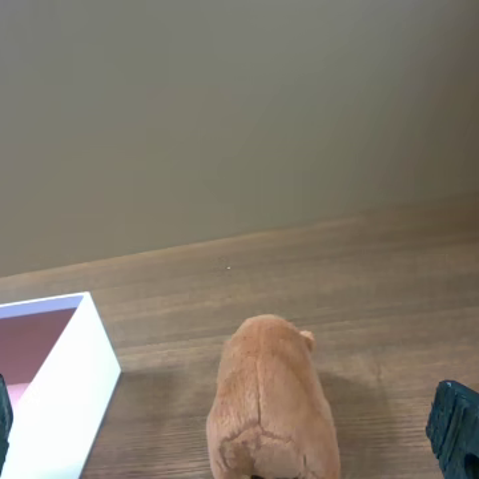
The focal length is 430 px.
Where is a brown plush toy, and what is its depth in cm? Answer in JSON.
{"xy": [272, 427], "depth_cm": 24.3}
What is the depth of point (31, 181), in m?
0.609
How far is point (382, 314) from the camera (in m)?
0.407
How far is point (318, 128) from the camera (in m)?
0.563
